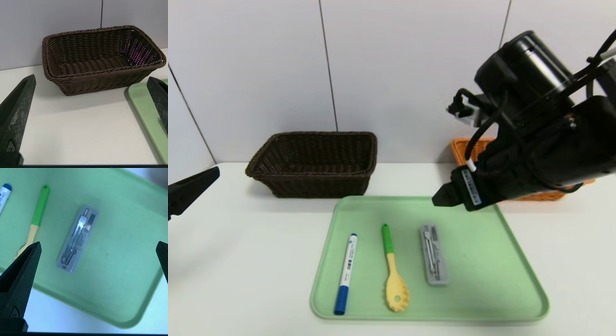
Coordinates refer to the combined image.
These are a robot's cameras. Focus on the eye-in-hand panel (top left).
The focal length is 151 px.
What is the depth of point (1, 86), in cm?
46.2
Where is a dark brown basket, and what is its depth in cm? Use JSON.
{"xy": [103, 58], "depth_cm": 51.5}
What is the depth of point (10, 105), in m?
0.09
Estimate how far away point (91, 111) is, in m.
0.38
